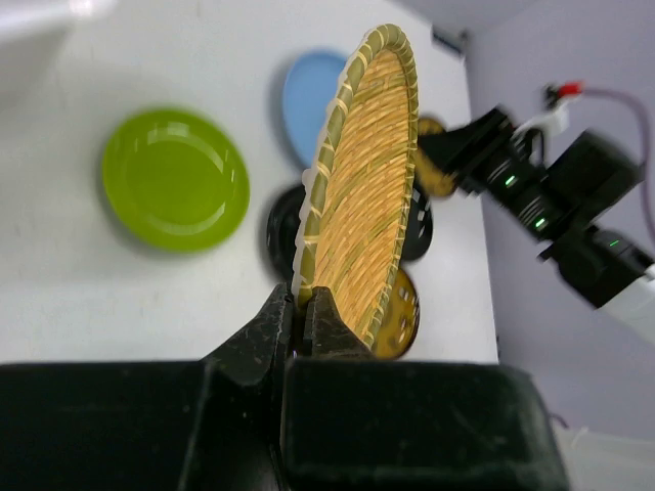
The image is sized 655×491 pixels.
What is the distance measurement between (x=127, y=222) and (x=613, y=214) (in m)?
0.75

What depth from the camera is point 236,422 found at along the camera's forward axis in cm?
5.1

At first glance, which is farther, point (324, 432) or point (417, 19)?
point (417, 19)

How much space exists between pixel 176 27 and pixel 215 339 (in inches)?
12.81

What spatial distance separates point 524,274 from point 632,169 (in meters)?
0.47

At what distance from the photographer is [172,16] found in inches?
16.15

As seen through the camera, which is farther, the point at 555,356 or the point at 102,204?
the point at 555,356

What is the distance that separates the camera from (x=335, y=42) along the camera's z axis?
0.56m

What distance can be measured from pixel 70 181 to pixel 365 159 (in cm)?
28.1

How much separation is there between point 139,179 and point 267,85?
0.20 meters

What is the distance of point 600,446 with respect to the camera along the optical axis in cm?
47.7

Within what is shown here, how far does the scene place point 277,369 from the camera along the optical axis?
0.272 feet

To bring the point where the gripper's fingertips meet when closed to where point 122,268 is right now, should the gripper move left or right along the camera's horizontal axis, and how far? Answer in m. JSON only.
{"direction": "left", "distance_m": 0.173}

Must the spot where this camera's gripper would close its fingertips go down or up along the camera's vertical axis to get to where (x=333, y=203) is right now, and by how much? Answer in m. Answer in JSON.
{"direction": "up", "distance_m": 0.037}

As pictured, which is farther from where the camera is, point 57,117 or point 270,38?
point 270,38

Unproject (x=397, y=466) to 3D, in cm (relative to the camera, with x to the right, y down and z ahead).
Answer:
(0.6, 1.6, 2.9)

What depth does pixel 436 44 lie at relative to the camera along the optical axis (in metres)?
0.73

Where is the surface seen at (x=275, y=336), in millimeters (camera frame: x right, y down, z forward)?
(-10, 21, 95)

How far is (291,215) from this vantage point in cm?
47.5

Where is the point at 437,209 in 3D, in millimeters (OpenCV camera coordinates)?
(202, -69, 688)

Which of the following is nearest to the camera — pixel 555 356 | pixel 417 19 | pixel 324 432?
pixel 324 432

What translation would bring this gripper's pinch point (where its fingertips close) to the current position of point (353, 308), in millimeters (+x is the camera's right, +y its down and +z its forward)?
(23, 15, 64)

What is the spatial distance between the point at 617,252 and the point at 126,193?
45.8 centimetres

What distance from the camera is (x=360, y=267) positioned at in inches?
8.27

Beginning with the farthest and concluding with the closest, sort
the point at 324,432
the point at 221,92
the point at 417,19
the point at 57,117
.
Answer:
the point at 417,19 > the point at 221,92 > the point at 57,117 > the point at 324,432

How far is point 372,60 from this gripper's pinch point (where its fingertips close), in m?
0.09

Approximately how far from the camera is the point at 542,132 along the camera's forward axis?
46.1cm
